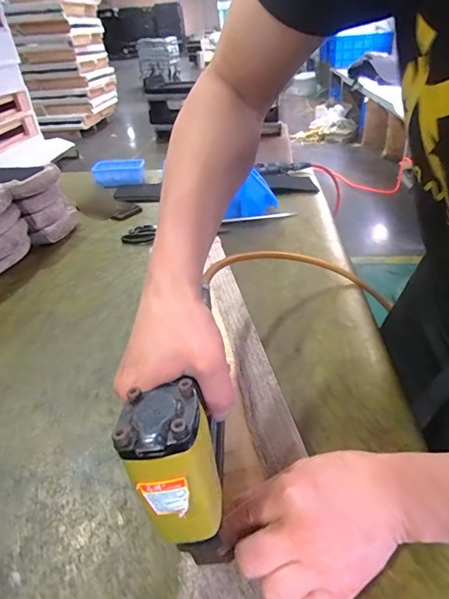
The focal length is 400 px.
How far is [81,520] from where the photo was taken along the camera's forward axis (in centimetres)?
37.3

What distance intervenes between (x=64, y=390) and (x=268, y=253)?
32.4 centimetres

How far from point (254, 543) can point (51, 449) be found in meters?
0.255

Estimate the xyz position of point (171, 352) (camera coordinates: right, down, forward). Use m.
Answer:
(-0.036, 0.036, 0.277)

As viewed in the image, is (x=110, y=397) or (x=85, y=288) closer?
(x=110, y=397)

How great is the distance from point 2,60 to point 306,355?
2.124m

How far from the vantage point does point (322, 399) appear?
46.4cm

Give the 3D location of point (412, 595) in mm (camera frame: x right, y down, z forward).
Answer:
(143, 224, 306)

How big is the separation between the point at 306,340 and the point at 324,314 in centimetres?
6.4

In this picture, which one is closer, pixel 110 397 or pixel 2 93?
pixel 110 397

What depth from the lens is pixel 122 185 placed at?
1112 mm

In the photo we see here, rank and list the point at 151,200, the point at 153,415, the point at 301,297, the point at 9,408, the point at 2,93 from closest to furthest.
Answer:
the point at 153,415 → the point at 9,408 → the point at 301,297 → the point at 151,200 → the point at 2,93

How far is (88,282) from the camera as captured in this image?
2.294 ft

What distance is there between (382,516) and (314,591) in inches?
2.64

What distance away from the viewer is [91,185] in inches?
46.25

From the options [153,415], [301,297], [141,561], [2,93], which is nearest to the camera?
[153,415]

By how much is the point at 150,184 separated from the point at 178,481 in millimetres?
1015

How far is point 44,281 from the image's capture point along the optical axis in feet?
2.346

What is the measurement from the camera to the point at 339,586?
0.266m

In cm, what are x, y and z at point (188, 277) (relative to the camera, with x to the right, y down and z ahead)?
(-2.6, -1.7, 29.8)

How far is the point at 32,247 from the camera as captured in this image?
823mm

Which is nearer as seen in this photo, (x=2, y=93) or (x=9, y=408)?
(x=9, y=408)

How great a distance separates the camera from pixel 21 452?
1.422 feet
